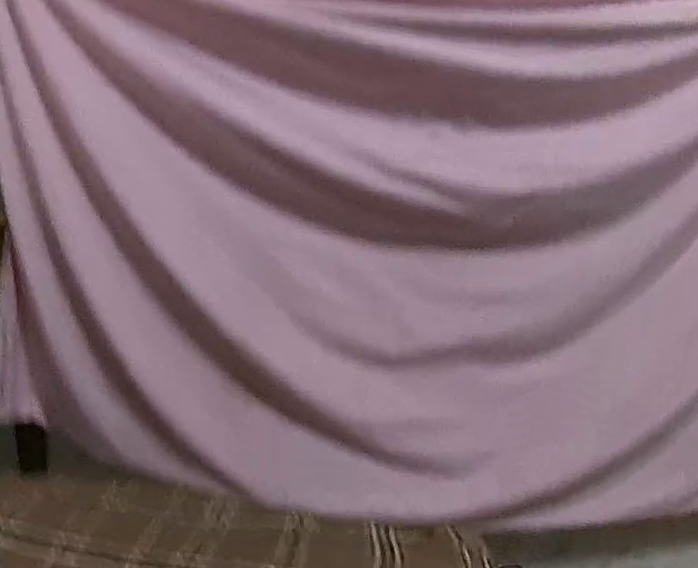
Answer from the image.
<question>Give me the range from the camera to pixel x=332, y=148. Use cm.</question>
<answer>The camera sees pixel x=332, y=148 at a depth of 88.9 centimetres.</answer>
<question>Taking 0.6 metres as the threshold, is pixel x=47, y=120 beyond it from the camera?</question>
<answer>Yes</answer>
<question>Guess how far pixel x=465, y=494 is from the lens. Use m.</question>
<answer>Relative to the camera, pixel x=465, y=494 sits at a depth of 0.864 metres.</answer>
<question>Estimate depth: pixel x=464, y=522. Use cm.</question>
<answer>Pixel x=464, y=522 is at a depth of 85.8 centimetres.</answer>
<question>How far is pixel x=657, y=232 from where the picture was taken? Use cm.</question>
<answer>Along the camera's viewing axis, pixel x=657, y=232 is 85.3 centimetres out.</answer>
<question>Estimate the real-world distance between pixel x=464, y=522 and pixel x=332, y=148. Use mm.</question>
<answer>The actual distance between pixel x=464, y=522 and pixel x=332, y=148 is close to 643 millimetres.</answer>
